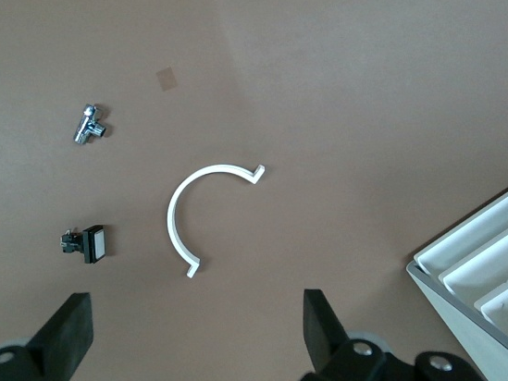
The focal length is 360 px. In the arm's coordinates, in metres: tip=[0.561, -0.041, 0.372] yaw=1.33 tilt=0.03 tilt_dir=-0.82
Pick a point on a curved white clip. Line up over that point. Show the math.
Curved white clip: pixel (241, 172)
Where the gripper would land: (219, 176)
Gap right in the picture ≈ 0.031 m
Gap up in the picture ≈ 0.007 m
Picture right, in the arm's axes = (cos(yaw), sin(yaw)) = (cos(1.33), sin(1.33)) = (0.238, 0.971)
Picture up, in the arm's axes = (-sin(yaw), cos(yaw)) = (-0.971, 0.238)
Move = gap right * picture right + gap up * picture up = 0.031 * (0.238, 0.971) + 0.007 * (-0.971, 0.238) = (0.001, 0.032) m
New position = tip + move = (0.561, -0.041) + (0.001, 0.032) = (0.562, -0.009) m
Distance to move = sqrt(0.001^2 + 0.032^2) = 0.032 m
Lined up before moving (within 0.02 m)? 0.032 >= 0.02, so no
